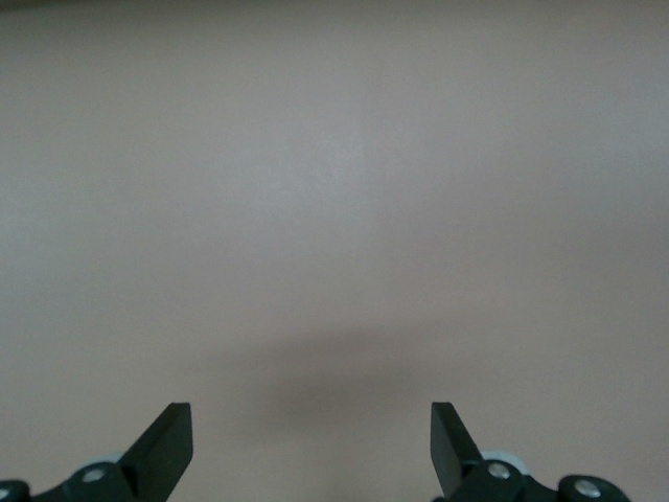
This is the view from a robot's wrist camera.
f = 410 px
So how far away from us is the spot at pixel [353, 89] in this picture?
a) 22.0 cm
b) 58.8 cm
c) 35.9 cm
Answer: b)
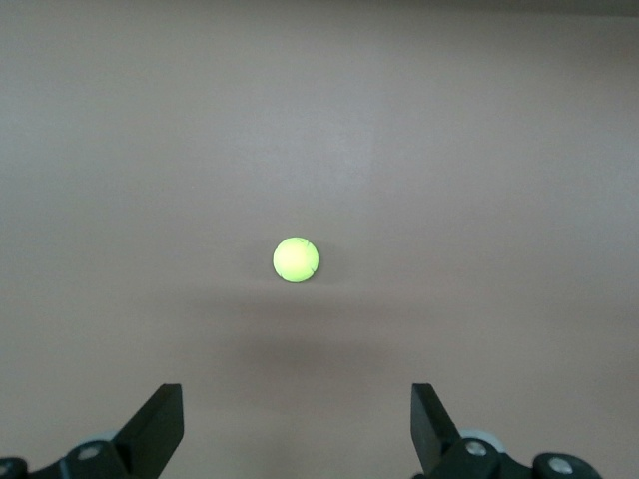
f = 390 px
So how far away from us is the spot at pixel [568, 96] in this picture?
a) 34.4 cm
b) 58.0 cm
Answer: b)
